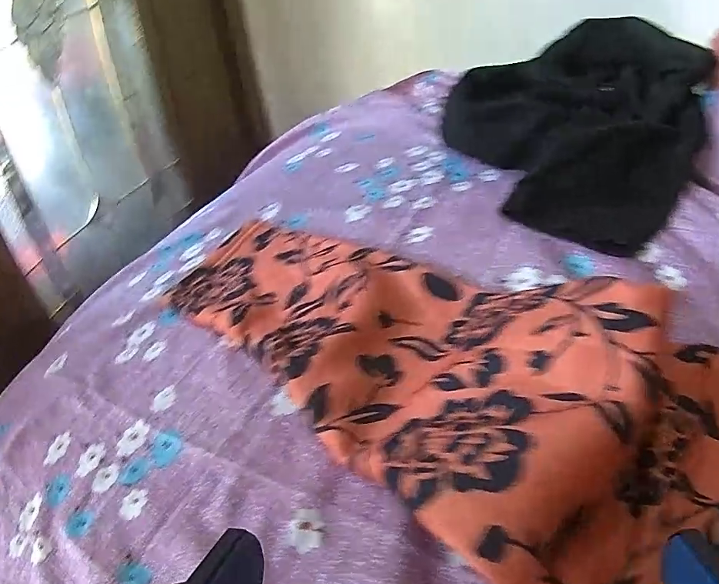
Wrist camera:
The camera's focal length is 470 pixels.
[request] the depth at the black garment at pixel [585, 122], in mm? Just the number.
[reply] 331
[request] Is the distance from the camera to the point at [373, 257] smaller than the distance from the camera to the purple bedsheet at pixel [216, 453]? Return a boolean.
[reply] False
[request] Camera distance of the orange black-flowered garment at pixel [539, 422], in mm? Just the number.
[reply] 144
[request] What is the distance between the camera and the point at [689, 318], in mm? Just the number.
[reply] 233
[request] How far are the purple bedsheet at pixel [216, 453] and the orange black-flowered garment at pixel [539, 422] from each other, in mm? Just the number.
[reply] 157
[request] How far is it from the point at [689, 318] over to the black garment at pixel [585, 122], in mm? Just the number.
[reply] 184
[request] Is the point at [287, 135] farther from the camera than the point at [476, 228], or is it the other way around?
[reply] point at [287, 135]
[request] Relative to the camera, is the point at [149, 351] farther off than the point at [617, 356]? Return a boolean.
[reply] True
